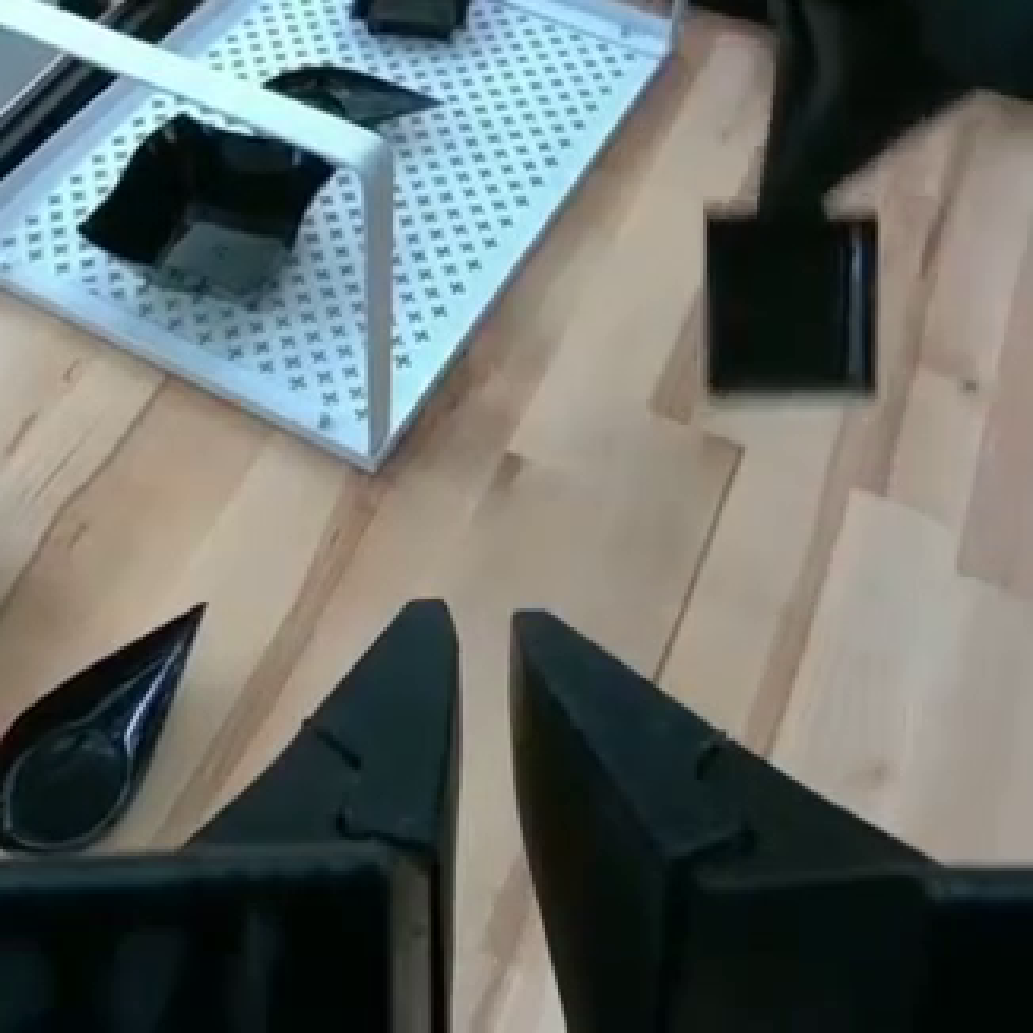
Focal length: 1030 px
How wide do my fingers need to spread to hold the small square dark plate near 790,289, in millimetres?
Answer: about 50 millimeters
